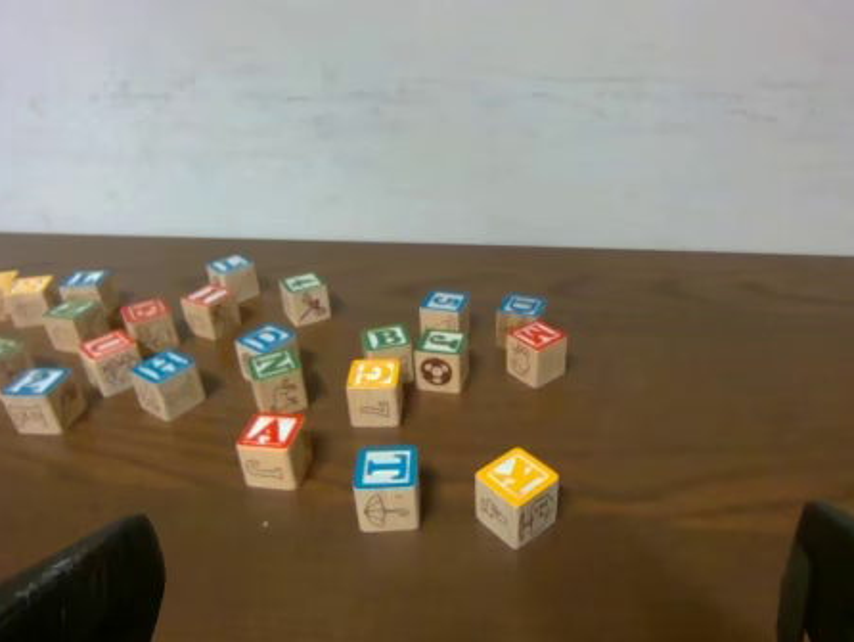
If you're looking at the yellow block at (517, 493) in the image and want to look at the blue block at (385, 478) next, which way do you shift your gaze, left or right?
left

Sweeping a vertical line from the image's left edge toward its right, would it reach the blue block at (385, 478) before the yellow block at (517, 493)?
yes

